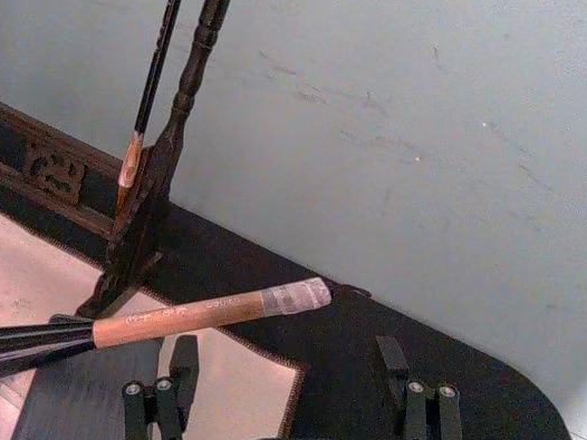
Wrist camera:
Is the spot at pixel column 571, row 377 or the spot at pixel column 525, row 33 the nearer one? spot at pixel column 525, row 33
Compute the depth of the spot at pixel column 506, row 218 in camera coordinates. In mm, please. 424
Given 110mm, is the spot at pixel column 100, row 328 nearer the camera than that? No.
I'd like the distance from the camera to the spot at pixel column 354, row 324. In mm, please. 421
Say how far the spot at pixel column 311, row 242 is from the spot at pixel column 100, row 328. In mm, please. 324
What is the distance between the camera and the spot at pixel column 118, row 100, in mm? 464
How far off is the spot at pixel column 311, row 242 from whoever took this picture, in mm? 476
